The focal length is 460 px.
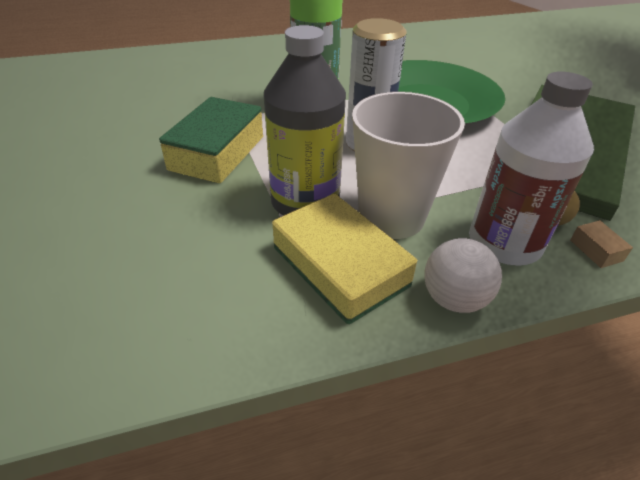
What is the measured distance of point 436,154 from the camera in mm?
353

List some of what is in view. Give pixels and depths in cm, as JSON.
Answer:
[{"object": "can", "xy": [374, 63], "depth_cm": 45.2}]

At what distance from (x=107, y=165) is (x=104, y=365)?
26.1cm

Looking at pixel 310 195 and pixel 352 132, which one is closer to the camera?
pixel 310 195

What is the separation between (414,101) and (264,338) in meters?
0.242

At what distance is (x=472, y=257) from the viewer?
330mm

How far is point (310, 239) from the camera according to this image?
1.230ft

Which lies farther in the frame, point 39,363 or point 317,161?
point 317,161

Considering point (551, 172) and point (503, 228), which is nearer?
point (551, 172)

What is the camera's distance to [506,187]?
363 millimetres

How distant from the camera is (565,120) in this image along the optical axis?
32.6 centimetres

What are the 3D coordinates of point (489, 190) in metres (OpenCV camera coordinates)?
(0.141, -0.041, 0.382)

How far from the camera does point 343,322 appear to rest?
0.355 m

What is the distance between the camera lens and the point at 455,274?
32.9 centimetres

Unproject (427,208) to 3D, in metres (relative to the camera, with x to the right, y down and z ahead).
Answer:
(0.095, -0.028, 0.408)

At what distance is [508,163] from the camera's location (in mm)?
353

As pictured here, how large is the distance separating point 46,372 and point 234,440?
860 millimetres

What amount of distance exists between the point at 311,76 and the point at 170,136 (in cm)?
18.6
